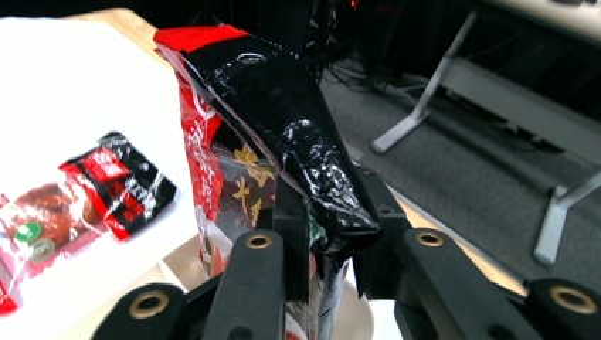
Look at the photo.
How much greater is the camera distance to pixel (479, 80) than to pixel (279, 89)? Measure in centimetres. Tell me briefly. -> 128.7 cm more distance.
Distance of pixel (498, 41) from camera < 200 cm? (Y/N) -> Y
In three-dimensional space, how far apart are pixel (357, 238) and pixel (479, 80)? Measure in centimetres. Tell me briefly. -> Around 158.5 cm.
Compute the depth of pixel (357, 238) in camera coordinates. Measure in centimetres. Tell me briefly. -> 7.1 cm, roughly.
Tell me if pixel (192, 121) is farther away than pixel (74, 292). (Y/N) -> N
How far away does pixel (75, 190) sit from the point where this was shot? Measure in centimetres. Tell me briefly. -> Somewhere near 27.5 cm.
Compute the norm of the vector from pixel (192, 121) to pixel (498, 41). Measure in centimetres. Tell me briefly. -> Roughly 184.4 cm.
